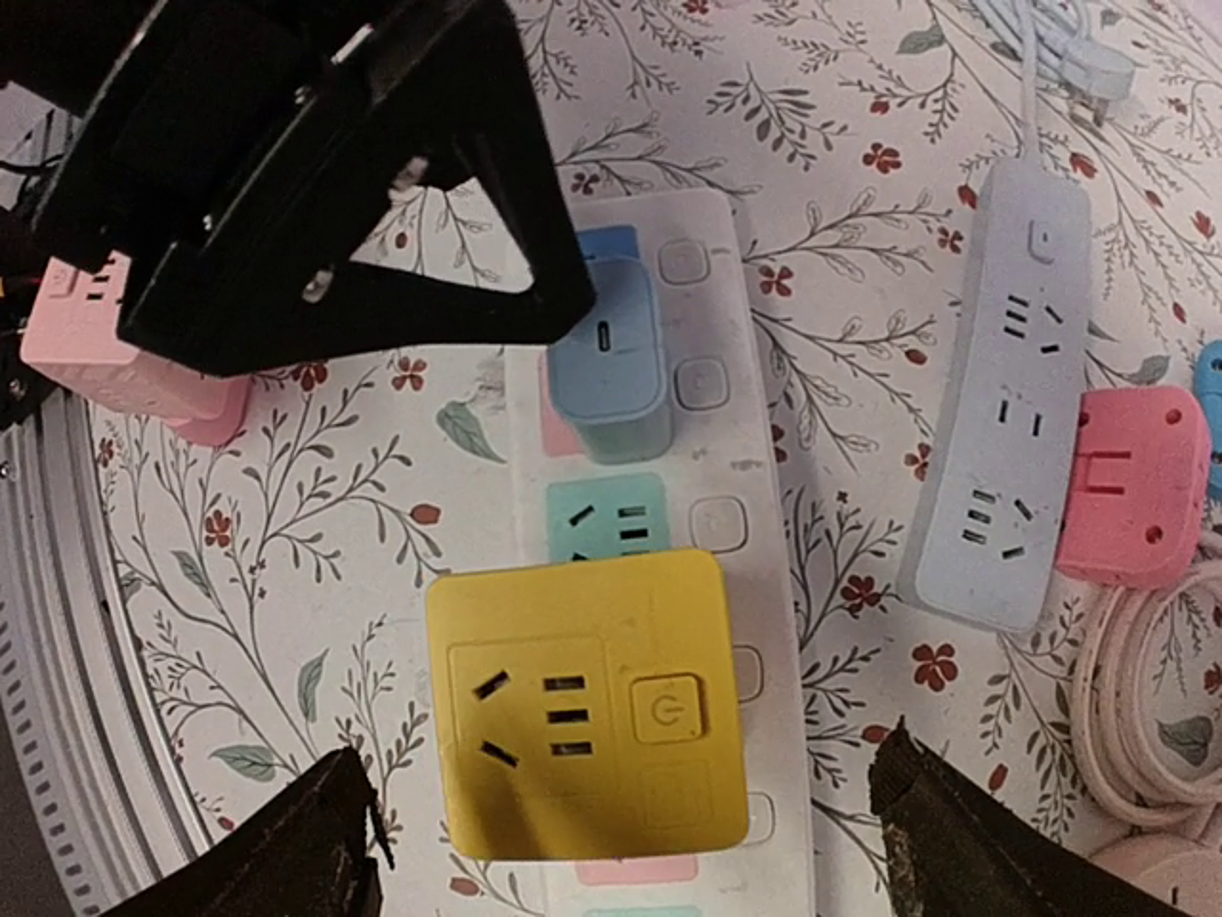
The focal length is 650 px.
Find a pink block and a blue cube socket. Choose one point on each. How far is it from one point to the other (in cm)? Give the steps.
Pink block: pixel (1135, 507), depth ≈ 15.4 cm
Blue cube socket: pixel (608, 381), depth ≈ 14.9 cm
Gap across the image ≈ 16.3 cm
Depth gap = 15.4 - 14.9 = 0.5 cm
Straight-line distance = sqrt(gap across the image^2 + depth gap^2) = sqrt(16.3^2 + 0.5^2) = 16.3 cm
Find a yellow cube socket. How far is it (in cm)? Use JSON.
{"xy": [587, 696], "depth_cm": 11.5}
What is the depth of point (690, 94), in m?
0.255
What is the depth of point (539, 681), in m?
0.117
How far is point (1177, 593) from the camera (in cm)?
16.8
